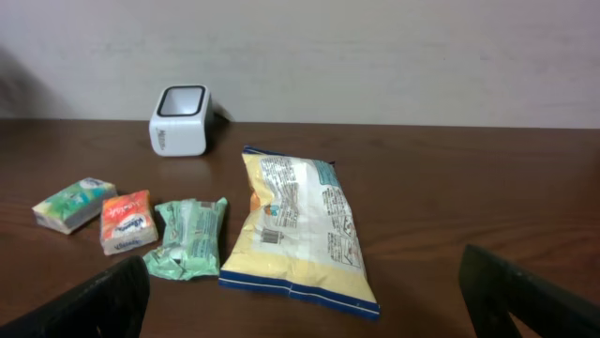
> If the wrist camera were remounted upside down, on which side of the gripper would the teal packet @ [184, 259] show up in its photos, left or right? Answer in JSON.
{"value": "right"}
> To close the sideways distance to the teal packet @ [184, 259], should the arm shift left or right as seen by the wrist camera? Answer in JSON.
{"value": "left"}
